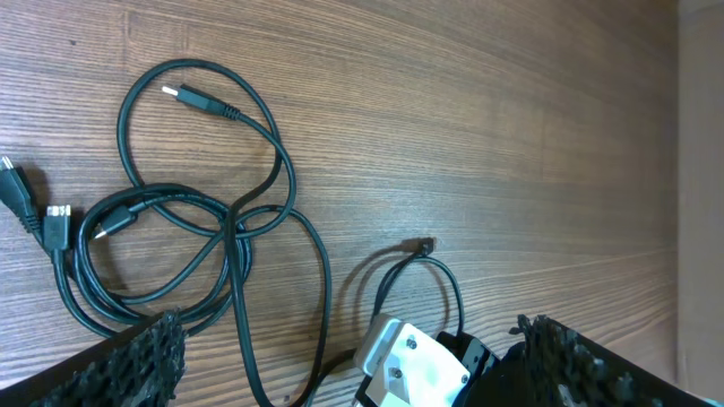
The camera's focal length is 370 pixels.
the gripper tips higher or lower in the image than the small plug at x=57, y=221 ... Lower.
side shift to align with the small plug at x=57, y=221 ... Left by 0.18 m.
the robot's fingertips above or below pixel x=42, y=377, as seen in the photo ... Above.
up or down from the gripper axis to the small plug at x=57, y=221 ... Down.
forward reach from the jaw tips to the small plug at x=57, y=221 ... 0.12 m.
